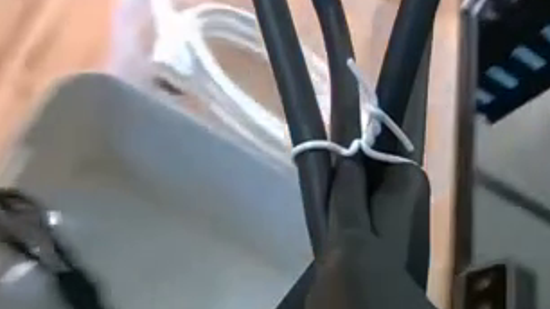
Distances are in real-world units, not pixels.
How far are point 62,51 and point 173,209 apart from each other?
0.11 metres

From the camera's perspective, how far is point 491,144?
2032 mm

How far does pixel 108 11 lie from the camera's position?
1.219ft

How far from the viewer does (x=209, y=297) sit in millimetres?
314

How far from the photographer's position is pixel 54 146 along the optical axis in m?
0.28

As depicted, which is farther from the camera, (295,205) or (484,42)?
(484,42)

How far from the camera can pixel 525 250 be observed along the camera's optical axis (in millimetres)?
1860

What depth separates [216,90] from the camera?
1.002 feet

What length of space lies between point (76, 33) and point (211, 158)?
5.29 inches

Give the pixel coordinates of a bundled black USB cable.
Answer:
[302,27]

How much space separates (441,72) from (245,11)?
202mm

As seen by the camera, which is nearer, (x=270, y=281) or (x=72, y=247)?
(x=72, y=247)

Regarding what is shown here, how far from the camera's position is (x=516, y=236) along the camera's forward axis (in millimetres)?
1869

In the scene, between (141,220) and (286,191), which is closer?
(286,191)

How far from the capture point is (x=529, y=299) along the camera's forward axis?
36.5 cm

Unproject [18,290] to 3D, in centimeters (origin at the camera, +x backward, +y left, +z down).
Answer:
(-25.4, 11.2, 6.0)

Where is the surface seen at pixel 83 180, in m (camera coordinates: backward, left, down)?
(-0.307, 0.100, 0.014)

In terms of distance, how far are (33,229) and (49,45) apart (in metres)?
0.15
